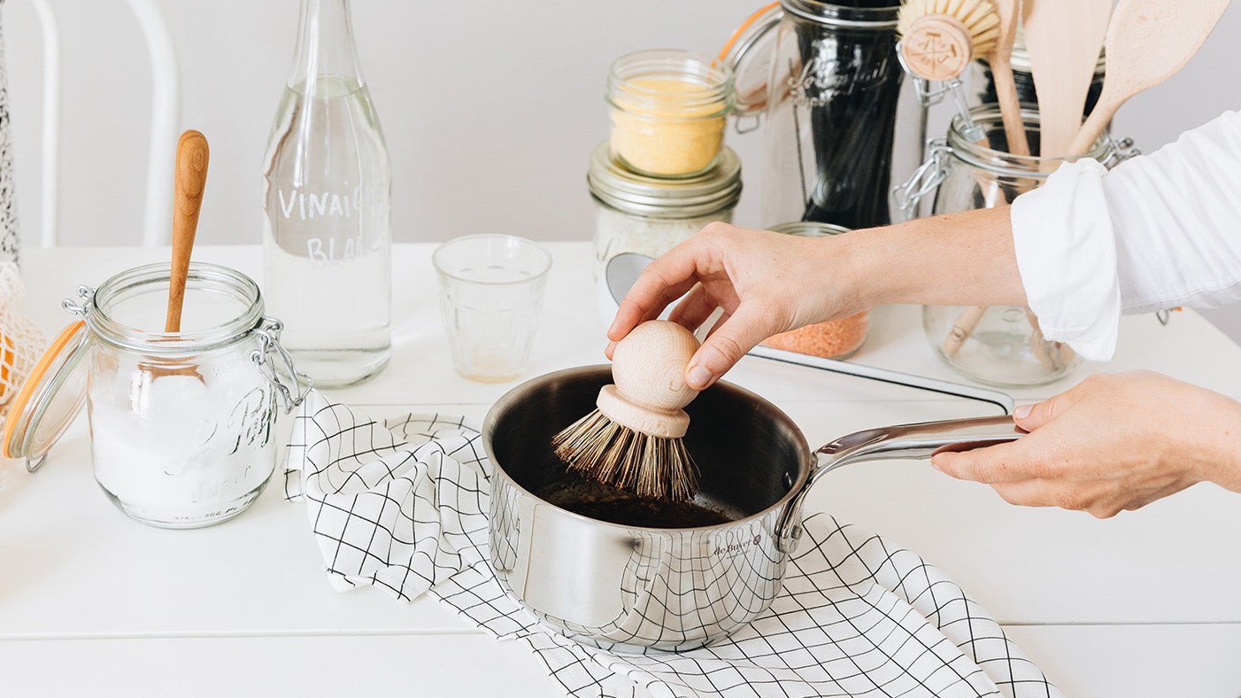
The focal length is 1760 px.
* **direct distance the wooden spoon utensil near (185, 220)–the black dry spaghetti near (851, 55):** 21.0 in
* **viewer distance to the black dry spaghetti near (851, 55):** 49.8 in
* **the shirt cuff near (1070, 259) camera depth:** 39.1 in
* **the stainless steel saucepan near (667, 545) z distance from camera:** 35.0 in
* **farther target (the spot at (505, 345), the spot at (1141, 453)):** The spot at (505, 345)
